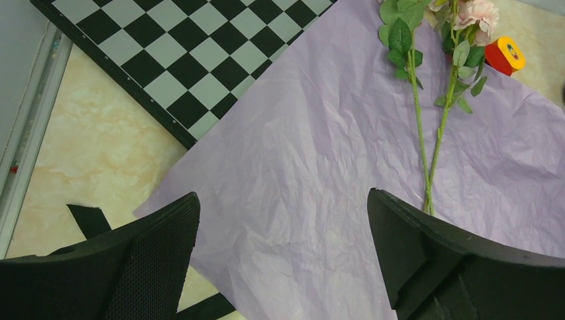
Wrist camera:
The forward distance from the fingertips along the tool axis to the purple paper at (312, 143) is 0.172 m.
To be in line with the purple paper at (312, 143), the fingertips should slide 0.032 m right.
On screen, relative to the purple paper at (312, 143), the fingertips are lower.
